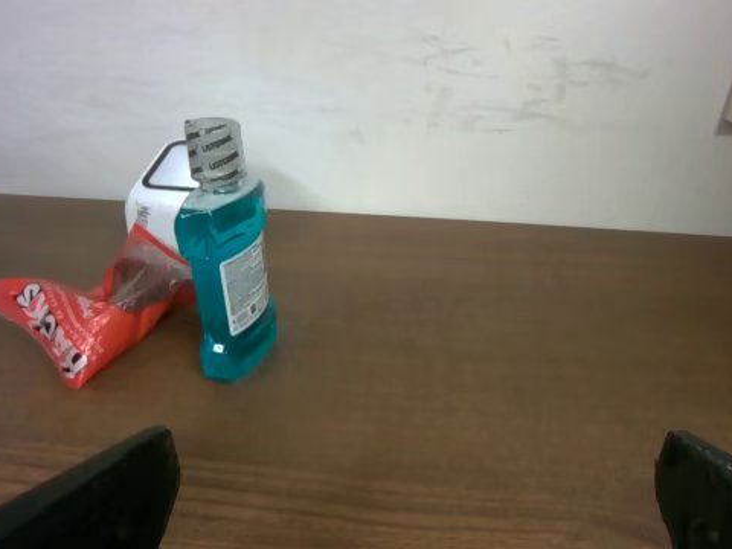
Which direction in the camera image, right or left, would you advise sending the gripper so it ends up nearer the Listerine bottle @ (221, 220)? Format: JSON
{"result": "left"}
Would you need to subtract from the Listerine bottle @ (221, 220)'s x-coordinate to reach the centre's x? Format: JSON
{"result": "no"}
Turning the photo upside down by flipping it top to bottom, on which side would the red snack bag @ (86, 325) appear, right or left? Format: JSON
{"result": "left"}
In standard image coordinates, is the x value of the red snack bag @ (86, 325) greater than half the image width? Format: JSON
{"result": "no"}
